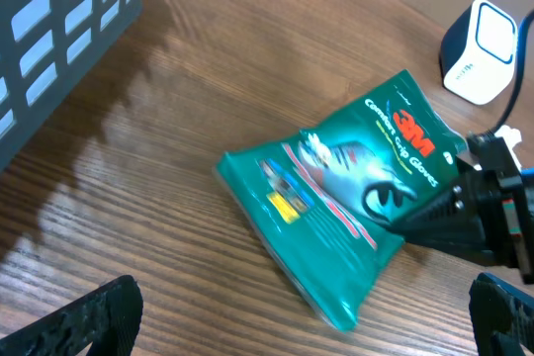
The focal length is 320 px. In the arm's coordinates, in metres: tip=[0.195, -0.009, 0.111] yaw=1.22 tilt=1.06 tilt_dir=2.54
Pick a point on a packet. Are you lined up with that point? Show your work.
Packet: at (327, 186)
Going straight down, the gripper lands at: (217, 334)
Error right in the image ≈ 0.066 m
Error up in the image ≈ 0.108 m
Image right, in the arm's axes = (cos(yaw), sin(yaw)) = (cos(1.22), sin(1.22)) = (0.344, 0.939)
Image up, in the arm's axes = (-sin(yaw), cos(yaw)) = (-0.939, 0.344)
Move = error right × image right + error up × image up = 0.066 × (0.344, 0.939) + 0.108 × (-0.939, 0.344) = (-0.079, 0.099) m
Target = tip + move = (0.195, -0.009) + (-0.079, 0.099) = (0.116, 0.090) m
Length of the move = √((-0.079)² + 0.099²) = 0.127 m
Lined up (within 0.02 m)? 0.127 ≥ 0.02, so no
